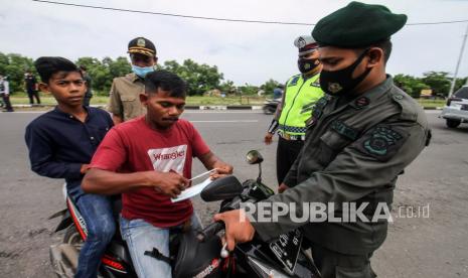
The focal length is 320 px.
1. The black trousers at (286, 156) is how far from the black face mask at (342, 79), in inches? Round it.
My estimate is 39in.
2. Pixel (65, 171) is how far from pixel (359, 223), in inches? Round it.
My estimate is 43in.
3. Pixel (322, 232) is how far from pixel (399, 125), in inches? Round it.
My estimate is 16in.
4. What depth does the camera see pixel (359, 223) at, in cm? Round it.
It's about 96cm away.
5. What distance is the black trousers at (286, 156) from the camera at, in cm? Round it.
186cm, roughly.
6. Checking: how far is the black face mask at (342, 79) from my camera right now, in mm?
It's 907mm away.
